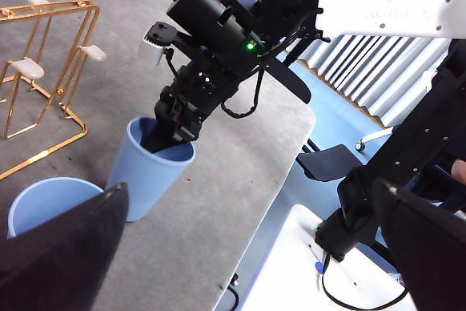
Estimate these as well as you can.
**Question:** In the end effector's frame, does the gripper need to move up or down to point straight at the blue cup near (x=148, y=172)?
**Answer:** down

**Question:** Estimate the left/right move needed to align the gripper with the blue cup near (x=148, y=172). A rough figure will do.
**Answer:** left: 109 mm

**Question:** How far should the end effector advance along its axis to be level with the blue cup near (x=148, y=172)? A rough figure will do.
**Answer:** 226 mm

